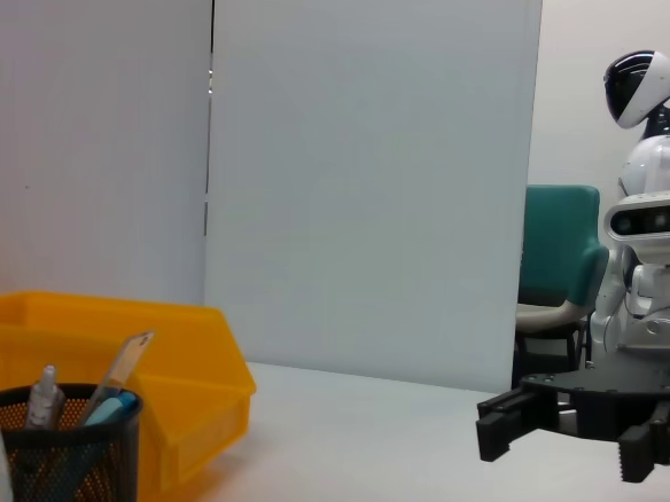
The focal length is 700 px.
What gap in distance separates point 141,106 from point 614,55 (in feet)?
7.396

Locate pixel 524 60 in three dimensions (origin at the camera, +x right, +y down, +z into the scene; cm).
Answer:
(21.2, -21.4, 79.3)

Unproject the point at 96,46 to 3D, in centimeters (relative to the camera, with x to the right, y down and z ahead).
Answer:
(-22.6, -19.5, 67.1)

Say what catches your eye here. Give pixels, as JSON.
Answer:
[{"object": "clear ruler", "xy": [115, 374]}, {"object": "pen", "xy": [45, 401]}]

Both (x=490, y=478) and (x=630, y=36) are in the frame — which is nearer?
(x=490, y=478)

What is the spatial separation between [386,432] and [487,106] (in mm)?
393

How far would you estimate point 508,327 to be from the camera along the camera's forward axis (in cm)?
82.0

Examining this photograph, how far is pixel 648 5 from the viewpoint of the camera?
253.1 cm

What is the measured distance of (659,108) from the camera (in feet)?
6.502

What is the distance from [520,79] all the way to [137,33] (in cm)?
41.9

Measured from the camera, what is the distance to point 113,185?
2.342ft

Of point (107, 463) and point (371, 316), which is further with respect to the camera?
point (371, 316)

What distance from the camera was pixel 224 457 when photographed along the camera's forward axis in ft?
1.856

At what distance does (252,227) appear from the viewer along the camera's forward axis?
89.3cm

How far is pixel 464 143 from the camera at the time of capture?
818 mm

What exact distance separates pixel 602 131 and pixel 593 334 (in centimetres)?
75.5

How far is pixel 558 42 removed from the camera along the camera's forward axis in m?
2.615

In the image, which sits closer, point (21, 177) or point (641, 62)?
point (21, 177)
